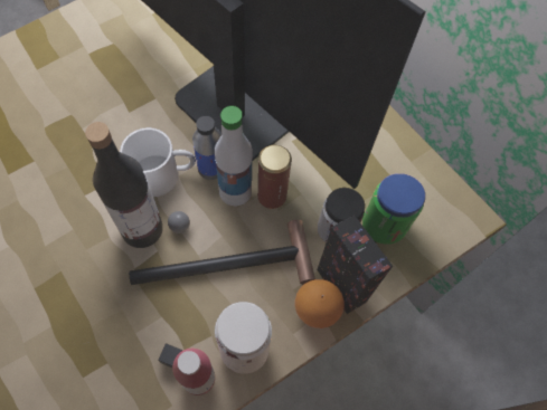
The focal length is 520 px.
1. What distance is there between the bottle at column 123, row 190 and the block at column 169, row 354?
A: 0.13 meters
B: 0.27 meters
B
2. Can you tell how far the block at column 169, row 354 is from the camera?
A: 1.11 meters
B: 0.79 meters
B
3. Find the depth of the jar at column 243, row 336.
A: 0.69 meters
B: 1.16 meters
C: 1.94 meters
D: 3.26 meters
A
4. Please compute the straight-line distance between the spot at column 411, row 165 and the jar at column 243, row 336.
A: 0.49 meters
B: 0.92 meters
A
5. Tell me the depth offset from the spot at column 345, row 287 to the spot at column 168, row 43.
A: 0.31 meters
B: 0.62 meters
A
